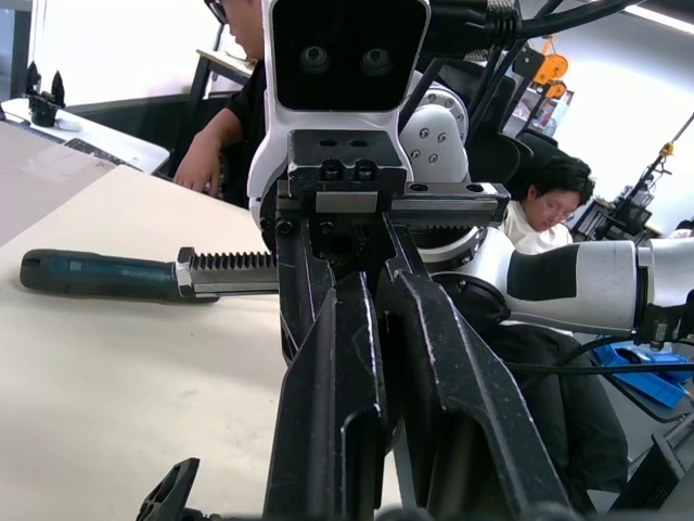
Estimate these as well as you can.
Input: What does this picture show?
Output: A black robotic gripper and white robot arm parts are beside a pale tabletop holding a dark teal-handled object, with people sitting in the background.
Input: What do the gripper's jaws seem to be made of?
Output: Black-coated metal
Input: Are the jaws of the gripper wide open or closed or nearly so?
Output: Closed or nearly closed
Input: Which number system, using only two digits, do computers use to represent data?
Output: Binary
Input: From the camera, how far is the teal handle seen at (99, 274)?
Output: approximately 359 millimetres
